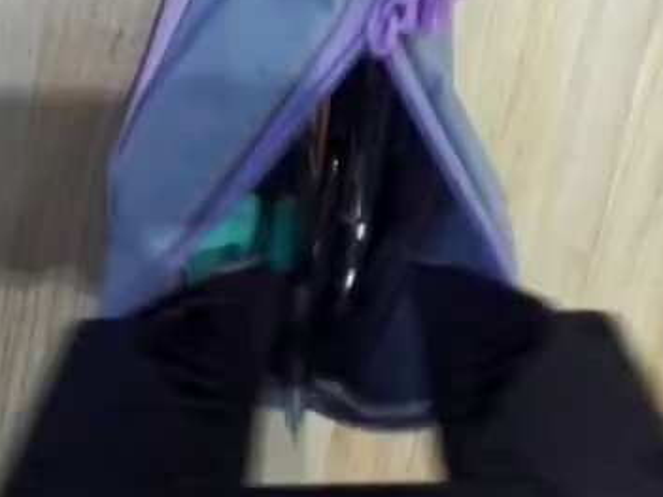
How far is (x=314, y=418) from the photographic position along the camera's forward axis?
29.6 cm

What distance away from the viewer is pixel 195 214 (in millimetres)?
190

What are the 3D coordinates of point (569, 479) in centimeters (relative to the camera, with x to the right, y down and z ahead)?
(3.7, 3.6, 10.8)

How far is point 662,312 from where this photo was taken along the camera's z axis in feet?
1.301

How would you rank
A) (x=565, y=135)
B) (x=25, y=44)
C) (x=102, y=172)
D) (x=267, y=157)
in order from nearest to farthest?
(x=267, y=157), (x=25, y=44), (x=102, y=172), (x=565, y=135)

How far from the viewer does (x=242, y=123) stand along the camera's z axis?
7.37 inches

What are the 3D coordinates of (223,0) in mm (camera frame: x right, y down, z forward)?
(-31, -70, 194)

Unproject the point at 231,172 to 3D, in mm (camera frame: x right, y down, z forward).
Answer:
(-27, -21, 188)

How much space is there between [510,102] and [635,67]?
0.082 meters

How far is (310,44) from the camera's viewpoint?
0.186 m

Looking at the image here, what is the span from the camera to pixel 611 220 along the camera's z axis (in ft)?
1.175

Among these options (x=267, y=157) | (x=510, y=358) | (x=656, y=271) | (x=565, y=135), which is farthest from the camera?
(x=656, y=271)

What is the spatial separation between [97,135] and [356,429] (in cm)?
16.7

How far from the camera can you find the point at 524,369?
0.137 m

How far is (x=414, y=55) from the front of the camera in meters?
0.193

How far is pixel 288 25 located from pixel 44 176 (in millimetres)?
97

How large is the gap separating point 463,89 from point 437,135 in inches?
4.37

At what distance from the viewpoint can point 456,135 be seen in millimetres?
195

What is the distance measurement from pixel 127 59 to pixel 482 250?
0.131 m

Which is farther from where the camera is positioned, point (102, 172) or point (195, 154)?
point (102, 172)

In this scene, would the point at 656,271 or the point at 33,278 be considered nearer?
the point at 33,278

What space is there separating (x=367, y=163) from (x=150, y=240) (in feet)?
0.216

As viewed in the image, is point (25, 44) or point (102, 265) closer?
point (25, 44)
